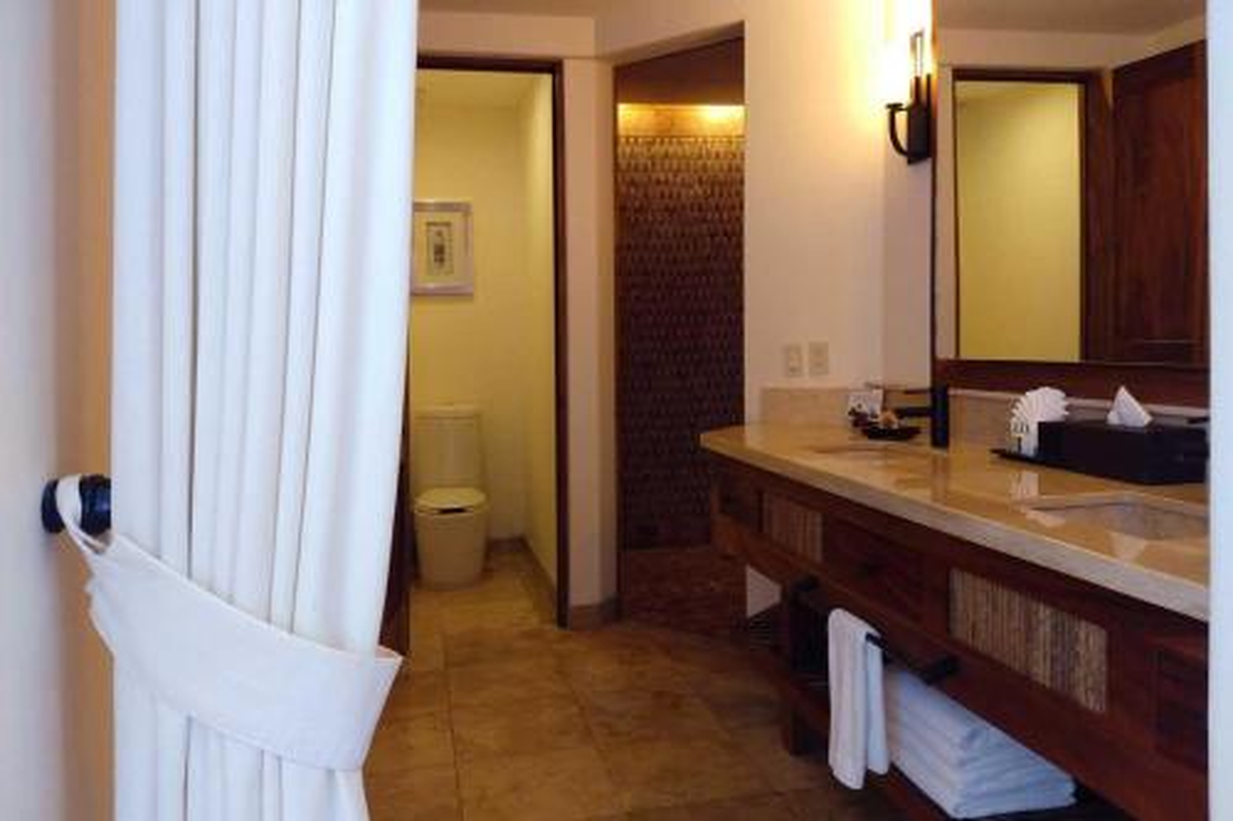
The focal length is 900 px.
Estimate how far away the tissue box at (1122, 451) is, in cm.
165.7
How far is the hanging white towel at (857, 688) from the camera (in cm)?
174.7
